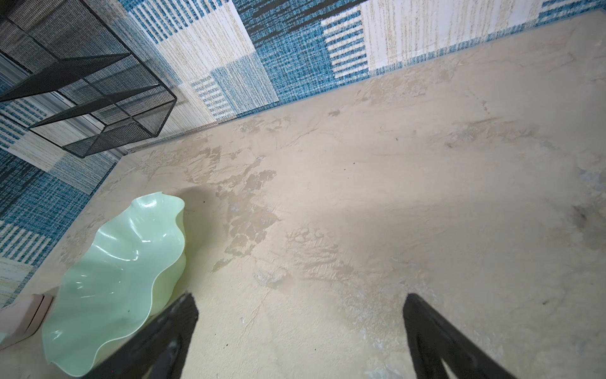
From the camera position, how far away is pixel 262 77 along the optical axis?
486 millimetres

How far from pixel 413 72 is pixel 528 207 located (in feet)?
0.867

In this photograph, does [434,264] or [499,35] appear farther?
[499,35]

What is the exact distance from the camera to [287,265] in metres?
0.268

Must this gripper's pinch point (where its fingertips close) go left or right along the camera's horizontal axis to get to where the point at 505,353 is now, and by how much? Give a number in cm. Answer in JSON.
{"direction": "right", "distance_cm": 15.7}

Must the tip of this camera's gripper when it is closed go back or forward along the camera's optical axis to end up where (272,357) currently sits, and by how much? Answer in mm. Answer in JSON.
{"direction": "forward", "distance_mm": 126}

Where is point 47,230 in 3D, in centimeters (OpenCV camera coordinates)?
(-70.6, 11.3, 59.4)

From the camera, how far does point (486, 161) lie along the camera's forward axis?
0.798 feet

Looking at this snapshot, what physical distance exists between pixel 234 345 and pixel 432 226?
0.252 meters

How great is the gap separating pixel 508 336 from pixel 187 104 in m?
0.694

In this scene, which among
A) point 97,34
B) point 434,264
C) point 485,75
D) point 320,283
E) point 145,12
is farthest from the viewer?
point 97,34

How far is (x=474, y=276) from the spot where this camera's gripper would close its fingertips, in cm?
18.9

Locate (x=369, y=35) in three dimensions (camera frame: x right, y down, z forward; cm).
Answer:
(12.9, -26.2, 39.2)

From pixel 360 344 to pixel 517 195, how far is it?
208 mm

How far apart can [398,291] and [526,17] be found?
1.497 feet

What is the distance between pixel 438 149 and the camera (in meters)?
0.275

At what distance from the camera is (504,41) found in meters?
0.331

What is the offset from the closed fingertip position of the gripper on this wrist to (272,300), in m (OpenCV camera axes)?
(-0.032, 0.075, 0.158)

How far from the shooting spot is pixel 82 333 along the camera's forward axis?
0.946 ft

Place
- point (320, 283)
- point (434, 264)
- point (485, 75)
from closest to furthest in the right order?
1. point (434, 264)
2. point (320, 283)
3. point (485, 75)

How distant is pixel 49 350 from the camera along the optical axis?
0.267m

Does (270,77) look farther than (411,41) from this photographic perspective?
Yes

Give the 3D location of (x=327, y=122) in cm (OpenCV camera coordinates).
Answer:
(5.1, -11.1, 39.1)

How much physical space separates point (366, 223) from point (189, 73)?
516 mm

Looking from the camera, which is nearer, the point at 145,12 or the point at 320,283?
the point at 320,283

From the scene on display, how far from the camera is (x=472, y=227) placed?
21.4 cm

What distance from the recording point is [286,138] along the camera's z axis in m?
0.412
